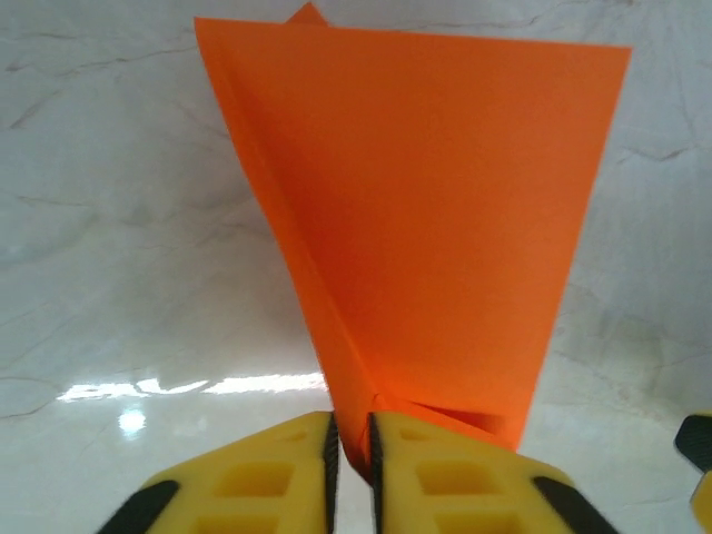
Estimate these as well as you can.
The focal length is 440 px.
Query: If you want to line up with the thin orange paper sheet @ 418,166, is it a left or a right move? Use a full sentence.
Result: For alignment with the thin orange paper sheet @ 418,166, the direction of travel is right.
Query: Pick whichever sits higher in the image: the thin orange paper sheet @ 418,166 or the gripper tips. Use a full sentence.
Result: The thin orange paper sheet @ 418,166 is higher in the image.
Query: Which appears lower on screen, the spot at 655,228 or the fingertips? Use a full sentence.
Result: The fingertips are lower in the image.
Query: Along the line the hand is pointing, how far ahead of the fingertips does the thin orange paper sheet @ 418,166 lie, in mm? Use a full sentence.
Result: Ignoring sideways offset, the thin orange paper sheet @ 418,166 is ahead of the fingertips along the gripper's pointing direction by 59 mm.
